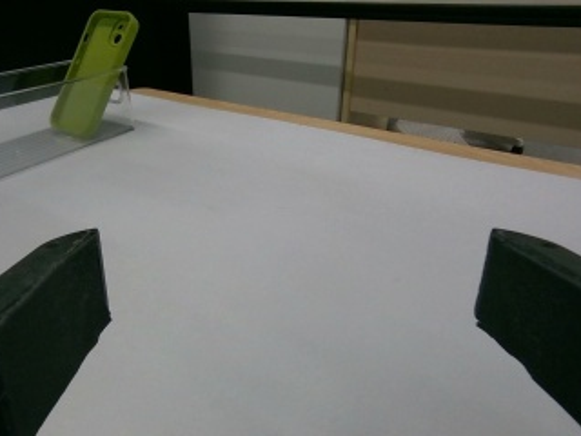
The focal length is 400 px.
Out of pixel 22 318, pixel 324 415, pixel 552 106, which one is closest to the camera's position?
pixel 22 318

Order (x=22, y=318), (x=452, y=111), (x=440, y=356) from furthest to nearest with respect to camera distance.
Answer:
(x=452, y=111) > (x=440, y=356) > (x=22, y=318)

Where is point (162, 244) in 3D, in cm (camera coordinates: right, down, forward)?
(-8.9, 1.8, 26.8)

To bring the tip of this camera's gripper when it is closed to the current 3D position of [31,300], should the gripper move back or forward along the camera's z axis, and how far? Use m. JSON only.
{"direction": "back", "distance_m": 0.053}

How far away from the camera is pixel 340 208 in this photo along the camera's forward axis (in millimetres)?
318

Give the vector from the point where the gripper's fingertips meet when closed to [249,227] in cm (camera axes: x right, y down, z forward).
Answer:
(-2.9, 0.1, 17.7)

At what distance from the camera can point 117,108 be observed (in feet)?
1.438

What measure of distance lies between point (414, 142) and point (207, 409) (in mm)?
422

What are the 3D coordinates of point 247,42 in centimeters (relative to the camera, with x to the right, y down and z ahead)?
(-17.7, -72.2, 161.1)

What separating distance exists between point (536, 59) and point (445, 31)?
0.889ft

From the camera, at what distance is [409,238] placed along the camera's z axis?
0.284 meters

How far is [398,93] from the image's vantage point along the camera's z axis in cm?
145.7

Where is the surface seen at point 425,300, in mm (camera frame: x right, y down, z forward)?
(76, 47, 231)

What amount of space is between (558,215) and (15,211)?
0.423 meters

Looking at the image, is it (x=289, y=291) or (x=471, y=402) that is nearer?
(x=471, y=402)

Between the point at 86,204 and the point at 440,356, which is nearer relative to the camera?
the point at 440,356

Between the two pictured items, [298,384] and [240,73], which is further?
[240,73]

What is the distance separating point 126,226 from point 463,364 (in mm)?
232

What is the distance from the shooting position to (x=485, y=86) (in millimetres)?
1316

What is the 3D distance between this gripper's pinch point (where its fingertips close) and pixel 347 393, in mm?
100

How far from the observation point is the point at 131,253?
0.847ft

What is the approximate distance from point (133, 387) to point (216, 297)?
0.223ft

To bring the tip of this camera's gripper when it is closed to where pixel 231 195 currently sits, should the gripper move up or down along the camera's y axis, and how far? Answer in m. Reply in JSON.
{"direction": "up", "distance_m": 0.026}

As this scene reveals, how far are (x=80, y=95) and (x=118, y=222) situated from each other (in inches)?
7.36

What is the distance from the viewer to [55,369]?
0.067 meters

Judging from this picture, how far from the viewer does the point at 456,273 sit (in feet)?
0.831

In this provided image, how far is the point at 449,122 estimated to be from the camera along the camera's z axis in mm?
1422
